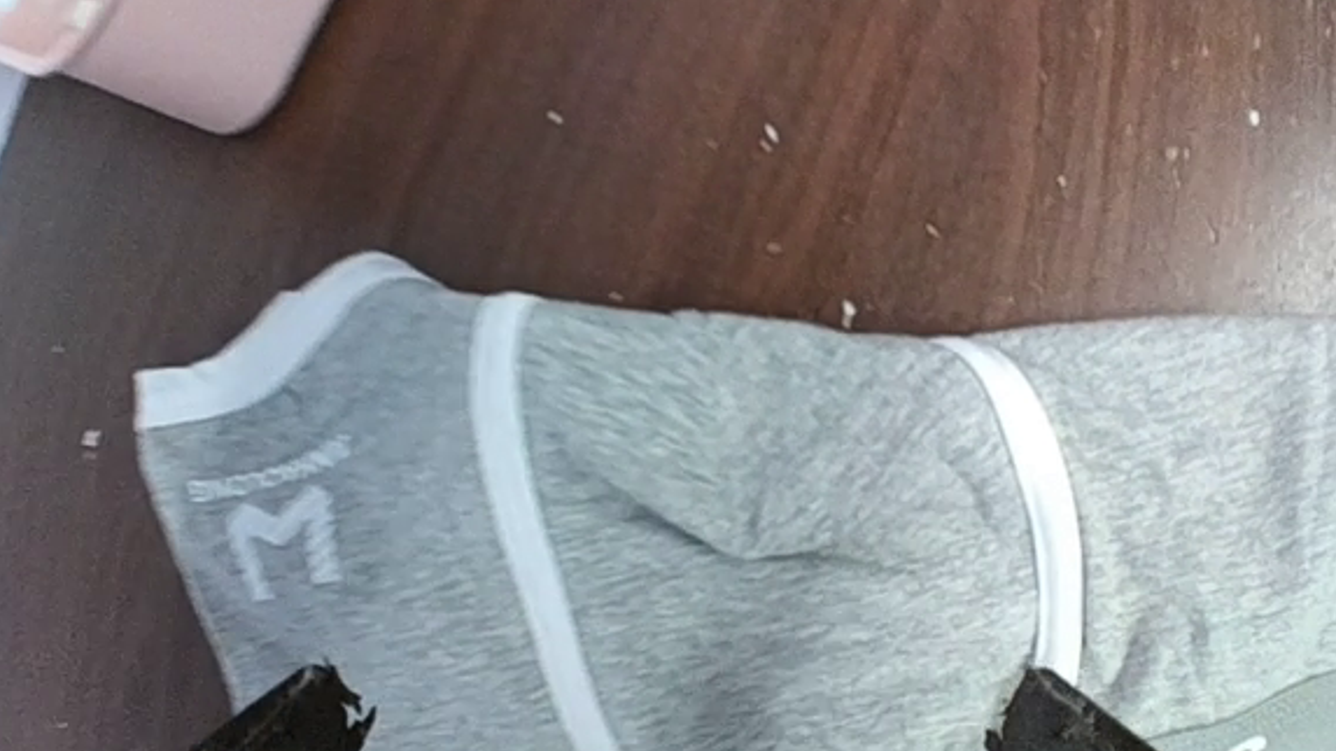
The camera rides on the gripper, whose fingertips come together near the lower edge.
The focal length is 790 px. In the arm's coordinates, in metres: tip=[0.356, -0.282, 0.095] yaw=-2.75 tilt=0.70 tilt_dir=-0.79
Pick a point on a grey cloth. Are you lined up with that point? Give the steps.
Grey cloth: pixel (782, 507)
Spot straight below the gripper: (770, 639)
Error right in the picture ≈ 0.004 m
Error up in the picture ≈ 0.029 m
Picture right, in the arm's axes = (cos(yaw), sin(yaw)) = (cos(-2.75), sin(-2.75)) = (-0.924, -0.382)
Picture up, in the arm's axes = (-sin(yaw), cos(yaw)) = (0.382, -0.924)
Move = error right × picture right + error up × picture up = 0.004 × (-0.924, -0.382) + 0.029 × (0.382, -0.924) = (0.007, -0.028) m
Goal = tip + move = (0.356, -0.282) + (0.007, -0.028) = (0.363, -0.310) m
Length of the move = √(0.007² + (-0.028)²) = 0.029 m
Lined up (within 0.02 m)? 0.029 ≥ 0.02, so no
